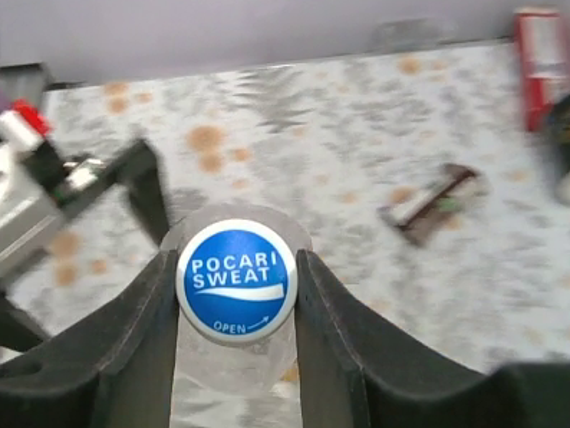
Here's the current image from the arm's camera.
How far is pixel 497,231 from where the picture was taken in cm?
64.9 centimetres
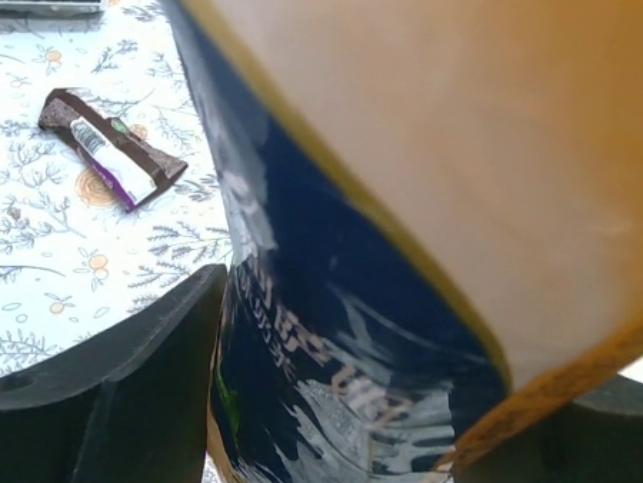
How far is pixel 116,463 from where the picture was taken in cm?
7.7 centimetres
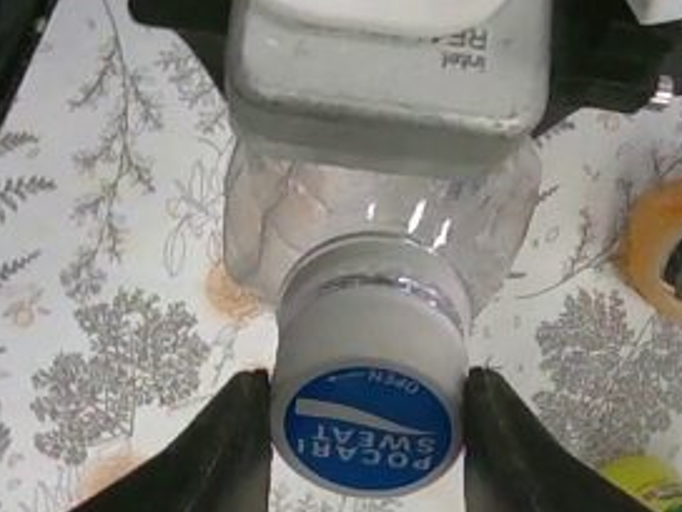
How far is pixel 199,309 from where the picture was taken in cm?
42.8 centimetres
